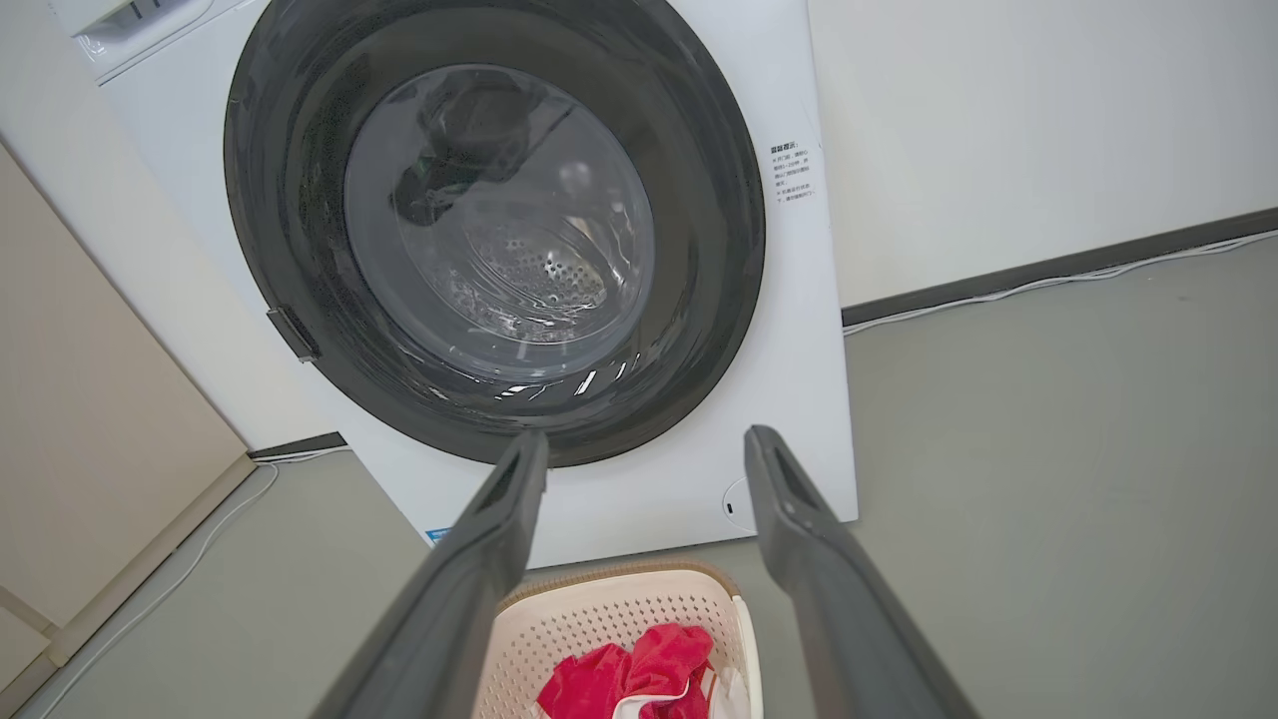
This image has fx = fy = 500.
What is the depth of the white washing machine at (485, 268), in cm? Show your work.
True size ≈ 58.7 cm
Opposite edges: (240, 292), (830, 236)
Size in the image = √((830 - 240)² + (292 - 236)²) = 593 px
Depth = focal length · true size / size in the image = 500 · 58.7 / 593 = 49.5 cm
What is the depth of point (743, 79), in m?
0.371
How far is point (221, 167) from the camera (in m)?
0.433
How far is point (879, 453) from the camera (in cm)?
72.2
